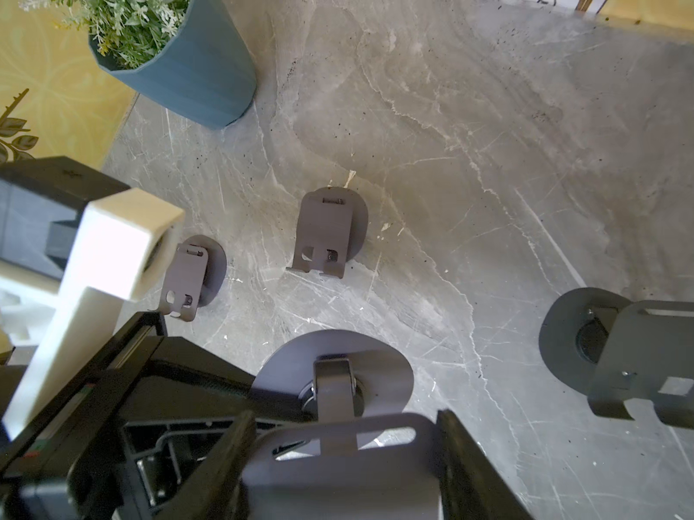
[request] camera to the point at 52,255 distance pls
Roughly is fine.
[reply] 9 cm.
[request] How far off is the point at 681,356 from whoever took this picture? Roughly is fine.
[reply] 18 cm.
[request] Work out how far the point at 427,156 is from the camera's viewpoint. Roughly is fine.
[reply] 31 cm.
